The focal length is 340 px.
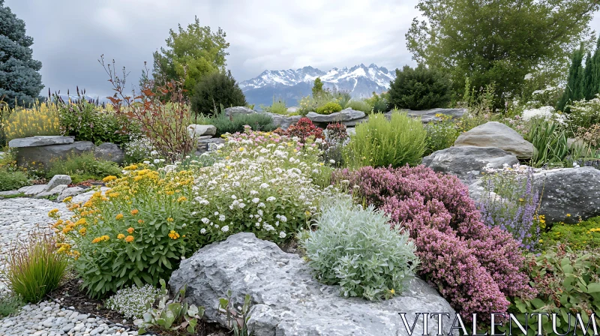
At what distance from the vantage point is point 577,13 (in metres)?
18.6

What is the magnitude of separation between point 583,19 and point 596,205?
67.9 feet

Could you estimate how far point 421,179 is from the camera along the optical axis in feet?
14.0

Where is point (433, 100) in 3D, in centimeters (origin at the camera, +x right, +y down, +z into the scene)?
(477, -243, 1211)

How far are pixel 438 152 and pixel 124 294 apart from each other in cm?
563

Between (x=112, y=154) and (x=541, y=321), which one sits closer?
(x=541, y=321)

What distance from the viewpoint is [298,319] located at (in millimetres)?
2168

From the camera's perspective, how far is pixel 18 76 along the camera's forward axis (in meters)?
16.8

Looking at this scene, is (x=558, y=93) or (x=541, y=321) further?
(x=558, y=93)

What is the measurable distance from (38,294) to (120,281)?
88 cm

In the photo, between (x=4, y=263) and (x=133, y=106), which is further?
(x=133, y=106)

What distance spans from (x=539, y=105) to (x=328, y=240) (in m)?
16.6

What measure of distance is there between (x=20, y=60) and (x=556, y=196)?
2257 cm

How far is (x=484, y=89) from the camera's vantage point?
1920 cm

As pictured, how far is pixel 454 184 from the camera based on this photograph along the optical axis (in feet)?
13.4

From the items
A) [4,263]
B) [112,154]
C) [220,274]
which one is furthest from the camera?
[112,154]

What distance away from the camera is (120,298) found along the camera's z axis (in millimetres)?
2994

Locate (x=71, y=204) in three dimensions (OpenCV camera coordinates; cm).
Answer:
(-226, 36, 334)

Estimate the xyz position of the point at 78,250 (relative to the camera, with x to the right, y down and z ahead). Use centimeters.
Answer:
(-214, 80, 326)

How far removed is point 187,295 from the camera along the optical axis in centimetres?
289

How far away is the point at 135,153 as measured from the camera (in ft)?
32.8

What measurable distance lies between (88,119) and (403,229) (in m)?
10.6

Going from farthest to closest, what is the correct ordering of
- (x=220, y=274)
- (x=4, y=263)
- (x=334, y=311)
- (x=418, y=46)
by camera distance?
(x=418, y=46), (x=4, y=263), (x=220, y=274), (x=334, y=311)
